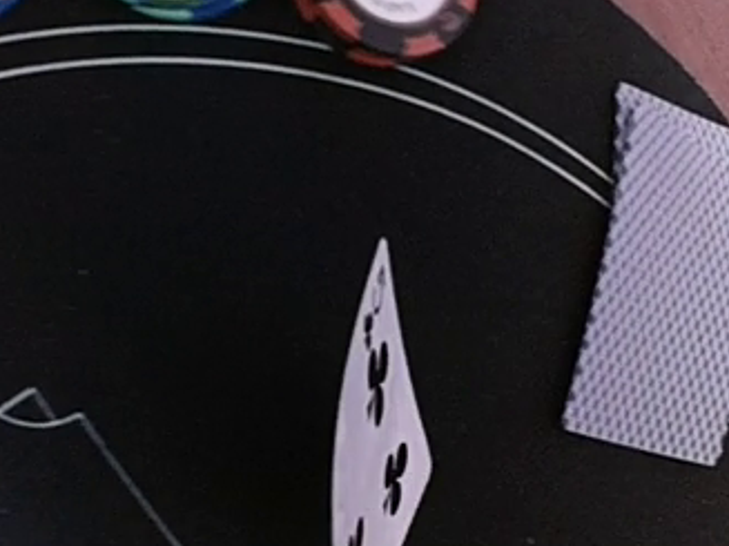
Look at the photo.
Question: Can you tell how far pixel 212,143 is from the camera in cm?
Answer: 13.9

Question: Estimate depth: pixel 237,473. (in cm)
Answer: 14.0

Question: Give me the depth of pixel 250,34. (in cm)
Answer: 14.2

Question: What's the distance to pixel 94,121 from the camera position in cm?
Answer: 12.9

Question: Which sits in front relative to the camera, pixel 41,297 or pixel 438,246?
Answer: pixel 41,297

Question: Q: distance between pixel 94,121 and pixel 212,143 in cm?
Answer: 2.3

